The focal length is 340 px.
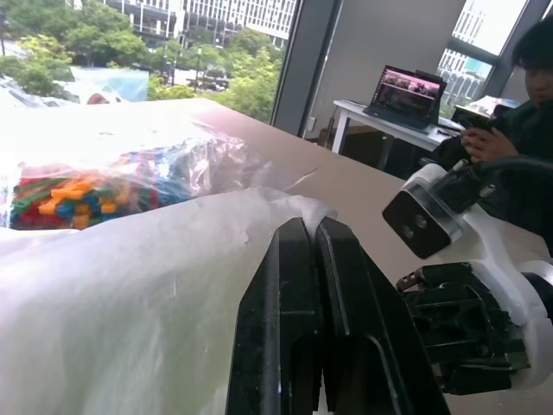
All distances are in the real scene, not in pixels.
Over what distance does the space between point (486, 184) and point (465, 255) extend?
4.0 cm

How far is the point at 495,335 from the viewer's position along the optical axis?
0.145 meters

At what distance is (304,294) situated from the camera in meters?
0.064

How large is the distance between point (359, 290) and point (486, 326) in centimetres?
11.6

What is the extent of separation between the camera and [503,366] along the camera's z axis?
0.144 metres

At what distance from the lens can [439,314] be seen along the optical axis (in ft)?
0.485

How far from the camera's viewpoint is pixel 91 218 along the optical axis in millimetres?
259

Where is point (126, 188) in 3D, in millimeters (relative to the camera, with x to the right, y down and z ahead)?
(-123, -17, 281)

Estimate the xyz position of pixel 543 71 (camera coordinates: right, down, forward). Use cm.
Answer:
(73.3, -37.5, 92.1)

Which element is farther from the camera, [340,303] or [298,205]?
[298,205]

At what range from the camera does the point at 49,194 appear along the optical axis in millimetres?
250

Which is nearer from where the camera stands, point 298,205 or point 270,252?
point 270,252

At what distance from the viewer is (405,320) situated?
0.061 m

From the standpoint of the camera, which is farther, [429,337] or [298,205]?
[429,337]

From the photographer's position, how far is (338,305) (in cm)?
6.2

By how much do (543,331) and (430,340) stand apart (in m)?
0.051

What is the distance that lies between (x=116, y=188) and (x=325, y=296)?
25.5cm

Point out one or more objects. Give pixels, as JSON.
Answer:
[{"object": "seated person", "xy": [529, 134]}, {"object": "laptop", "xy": [406, 86]}]
